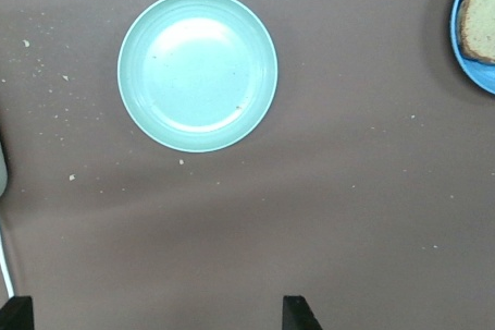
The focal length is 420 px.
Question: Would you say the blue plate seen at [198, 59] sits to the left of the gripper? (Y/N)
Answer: N

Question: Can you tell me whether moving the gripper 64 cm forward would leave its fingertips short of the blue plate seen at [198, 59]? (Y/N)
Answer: N

